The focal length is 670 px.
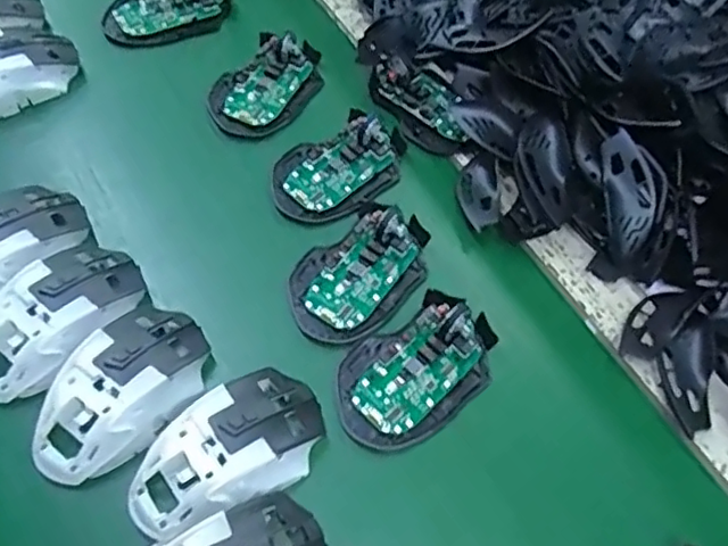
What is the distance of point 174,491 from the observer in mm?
369

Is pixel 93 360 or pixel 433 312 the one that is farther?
pixel 433 312

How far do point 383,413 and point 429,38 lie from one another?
340mm

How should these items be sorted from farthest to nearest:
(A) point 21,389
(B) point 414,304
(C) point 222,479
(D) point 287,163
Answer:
(D) point 287,163, (B) point 414,304, (A) point 21,389, (C) point 222,479

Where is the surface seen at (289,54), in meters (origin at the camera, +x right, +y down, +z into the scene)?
(-0.063, -0.184, 0.563)

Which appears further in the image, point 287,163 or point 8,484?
point 287,163

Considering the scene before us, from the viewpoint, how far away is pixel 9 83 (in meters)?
0.514

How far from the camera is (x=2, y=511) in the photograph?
431mm

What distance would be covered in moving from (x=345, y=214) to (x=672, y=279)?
245 mm

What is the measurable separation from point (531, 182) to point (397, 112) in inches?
5.42

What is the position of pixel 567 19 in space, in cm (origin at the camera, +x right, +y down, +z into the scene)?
(16.4, -20.5, 54.1)

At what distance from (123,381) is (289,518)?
0.401 ft

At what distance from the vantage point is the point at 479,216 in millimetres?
498

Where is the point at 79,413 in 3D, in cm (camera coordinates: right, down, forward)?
(-16.3, 8.0, 38.2)

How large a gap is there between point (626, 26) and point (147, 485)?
47.8cm

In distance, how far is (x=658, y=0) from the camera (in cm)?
53.2

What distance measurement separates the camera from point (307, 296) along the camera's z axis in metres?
0.451

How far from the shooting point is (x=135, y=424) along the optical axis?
38.0 cm

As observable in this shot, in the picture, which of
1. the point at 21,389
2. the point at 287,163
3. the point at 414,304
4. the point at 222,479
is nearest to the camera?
the point at 222,479

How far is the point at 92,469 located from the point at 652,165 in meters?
0.416

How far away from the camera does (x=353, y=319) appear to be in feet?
1.459

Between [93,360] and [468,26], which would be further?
[468,26]

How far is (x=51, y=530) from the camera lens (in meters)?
0.433
